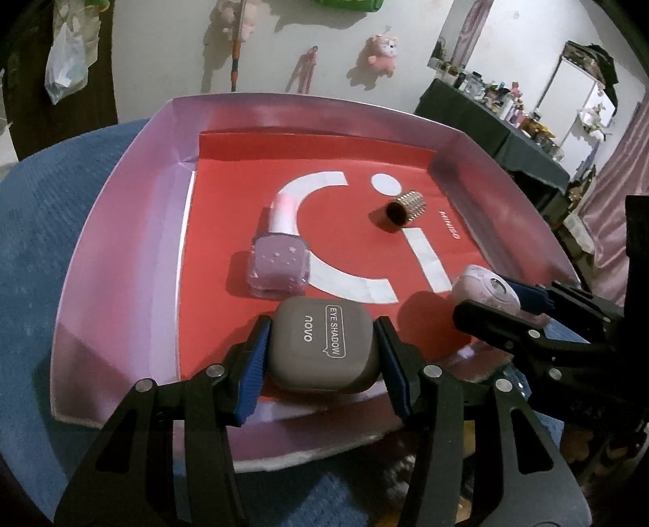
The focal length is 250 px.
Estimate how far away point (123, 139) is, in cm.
20.9
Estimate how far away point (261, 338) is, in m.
0.098
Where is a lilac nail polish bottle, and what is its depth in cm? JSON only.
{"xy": [280, 260], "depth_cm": 13.8}
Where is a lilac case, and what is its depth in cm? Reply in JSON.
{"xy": [483, 290], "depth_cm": 12.1}
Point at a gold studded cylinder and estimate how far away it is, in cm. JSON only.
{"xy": [406, 207], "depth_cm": 19.0}
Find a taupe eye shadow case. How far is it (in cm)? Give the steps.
Location: (323, 345)
Edges: (268, 345), (377, 345)
Span in the image = 377 - 268 = 109 px
Actual span ≈ 4.7 cm
Depth = focal length * actual span / span in the image = 250 * 4.7 / 109 = 10.8 cm
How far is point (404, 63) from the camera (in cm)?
105.6
